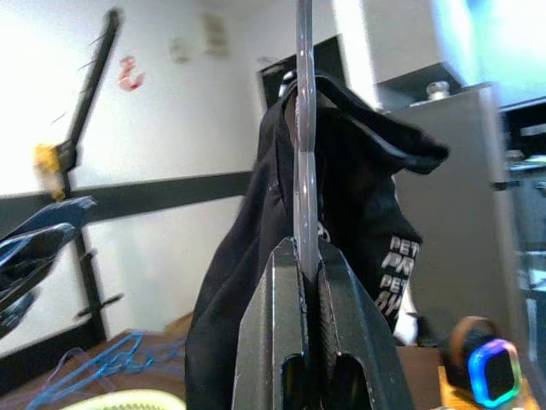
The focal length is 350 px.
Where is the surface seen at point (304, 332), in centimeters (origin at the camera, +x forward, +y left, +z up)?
(6.6, -0.6, -2.5)

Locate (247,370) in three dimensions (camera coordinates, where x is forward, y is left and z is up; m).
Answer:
(0.063, 0.005, -0.031)

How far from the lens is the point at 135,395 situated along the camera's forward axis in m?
0.541

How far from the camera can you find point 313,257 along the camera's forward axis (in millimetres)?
86

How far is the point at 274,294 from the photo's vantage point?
0.075 metres

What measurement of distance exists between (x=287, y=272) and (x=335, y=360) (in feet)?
0.075

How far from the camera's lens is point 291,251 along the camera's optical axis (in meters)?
0.089

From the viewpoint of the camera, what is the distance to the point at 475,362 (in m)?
0.484

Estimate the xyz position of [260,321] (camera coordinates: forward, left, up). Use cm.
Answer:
(7.0, 0.3, -2.4)

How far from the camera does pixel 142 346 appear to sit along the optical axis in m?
0.959

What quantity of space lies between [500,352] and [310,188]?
1.812 ft

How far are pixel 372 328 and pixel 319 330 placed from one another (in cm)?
1.2

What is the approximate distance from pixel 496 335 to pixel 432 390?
0.139 meters

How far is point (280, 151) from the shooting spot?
15.2 centimetres

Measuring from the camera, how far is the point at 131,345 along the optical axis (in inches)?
38.11

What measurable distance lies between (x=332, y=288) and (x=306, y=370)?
0.062 feet

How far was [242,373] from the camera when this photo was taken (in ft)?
0.207

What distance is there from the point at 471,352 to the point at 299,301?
1.786ft
